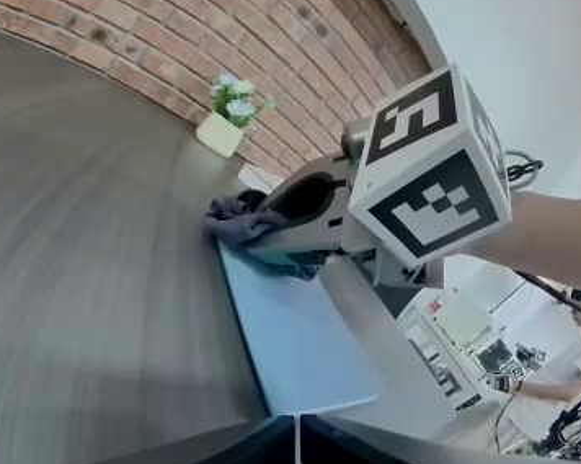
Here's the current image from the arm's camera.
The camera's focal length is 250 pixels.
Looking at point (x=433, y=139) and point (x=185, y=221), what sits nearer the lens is point (x=433, y=139).
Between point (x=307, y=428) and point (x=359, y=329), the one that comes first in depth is point (x=307, y=428).
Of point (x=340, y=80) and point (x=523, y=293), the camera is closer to point (x=340, y=80).
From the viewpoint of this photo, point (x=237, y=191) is four hundred forty-nine millimetres away.
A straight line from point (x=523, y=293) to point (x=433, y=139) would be two thousand six hundred seventy-one millimetres long.
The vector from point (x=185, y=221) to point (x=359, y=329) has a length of two hundred sixty-nine millimetres.
